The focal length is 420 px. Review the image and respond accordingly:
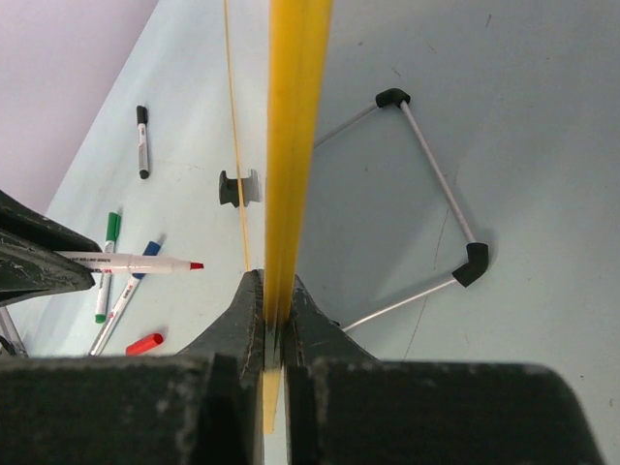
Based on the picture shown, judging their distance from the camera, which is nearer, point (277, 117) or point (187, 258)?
point (277, 117)

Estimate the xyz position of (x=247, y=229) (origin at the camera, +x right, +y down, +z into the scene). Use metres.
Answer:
(-0.054, -0.003, 0.353)

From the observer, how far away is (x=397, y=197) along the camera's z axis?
0.915ft

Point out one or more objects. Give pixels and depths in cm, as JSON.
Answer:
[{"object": "whiteboard", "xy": [294, 145], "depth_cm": 6.6}]

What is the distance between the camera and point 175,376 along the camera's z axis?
33mm

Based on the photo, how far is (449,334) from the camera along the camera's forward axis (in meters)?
0.228

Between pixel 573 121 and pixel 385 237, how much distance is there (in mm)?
119

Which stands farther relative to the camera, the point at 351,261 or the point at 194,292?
the point at 194,292

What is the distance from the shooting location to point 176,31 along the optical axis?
60.7cm

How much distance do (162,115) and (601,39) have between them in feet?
1.516

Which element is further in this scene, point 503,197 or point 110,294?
point 110,294

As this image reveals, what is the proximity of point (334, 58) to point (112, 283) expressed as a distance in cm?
33.3

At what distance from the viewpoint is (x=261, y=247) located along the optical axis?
33.6 cm

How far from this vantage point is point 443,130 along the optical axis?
278mm

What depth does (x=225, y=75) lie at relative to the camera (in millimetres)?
472

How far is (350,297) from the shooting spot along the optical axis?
271 millimetres

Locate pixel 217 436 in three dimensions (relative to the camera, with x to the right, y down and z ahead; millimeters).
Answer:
(-8, 18, 35)

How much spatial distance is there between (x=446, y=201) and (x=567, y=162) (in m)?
0.063
